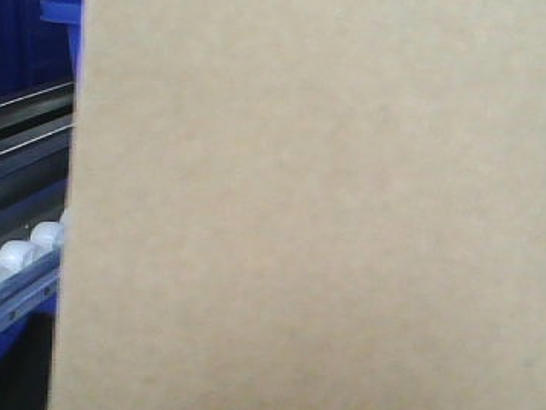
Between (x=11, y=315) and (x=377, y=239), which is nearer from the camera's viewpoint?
(x=377, y=239)

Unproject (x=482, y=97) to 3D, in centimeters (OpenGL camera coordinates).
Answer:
(2.2, 1.2, -8.0)

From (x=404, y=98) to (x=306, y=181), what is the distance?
0.014 m

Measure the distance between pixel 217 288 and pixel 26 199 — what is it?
0.589m

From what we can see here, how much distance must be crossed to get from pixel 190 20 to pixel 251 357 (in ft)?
0.121

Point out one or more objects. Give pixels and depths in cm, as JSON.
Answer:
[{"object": "cardboard box", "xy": [323, 181], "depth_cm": 8.2}]

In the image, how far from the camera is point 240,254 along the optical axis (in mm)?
82

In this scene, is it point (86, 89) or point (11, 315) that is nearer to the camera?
point (86, 89)

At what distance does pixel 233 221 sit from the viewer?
3.24 inches

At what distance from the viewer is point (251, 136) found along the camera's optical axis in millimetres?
82

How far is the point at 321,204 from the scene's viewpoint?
0.082m

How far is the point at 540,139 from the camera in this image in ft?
0.263

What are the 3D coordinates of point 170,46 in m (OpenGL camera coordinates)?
(-0.011, 0.017, -0.082)

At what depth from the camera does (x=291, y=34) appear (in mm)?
81

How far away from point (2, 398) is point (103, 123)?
0.113 ft

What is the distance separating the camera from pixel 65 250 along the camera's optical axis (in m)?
0.084

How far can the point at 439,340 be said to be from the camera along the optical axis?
81 millimetres
